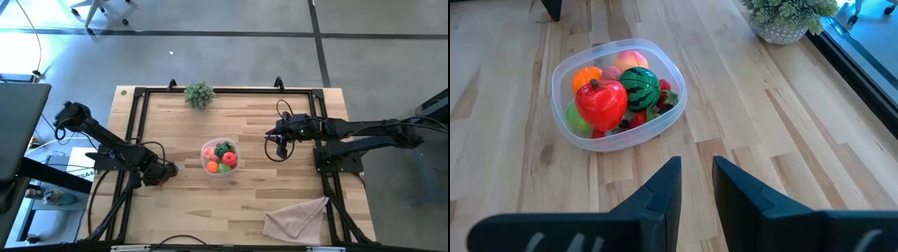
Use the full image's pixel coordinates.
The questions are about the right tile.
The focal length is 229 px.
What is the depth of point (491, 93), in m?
0.362
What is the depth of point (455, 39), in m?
0.438
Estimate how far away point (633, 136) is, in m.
0.268
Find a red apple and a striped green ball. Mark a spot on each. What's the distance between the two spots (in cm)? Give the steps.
Red apple: at (601, 101), depth ~ 24.9 cm
Striped green ball: at (639, 83), depth ~ 28.3 cm
Offset across the image ~ 4.4 cm
Depth offset = 28.3 - 24.9 = 3.4 cm
Straight-line distance = sqrt(offset across the image**2 + depth offset**2) = sqrt(4.4**2 + 3.4**2) = 5.6 cm
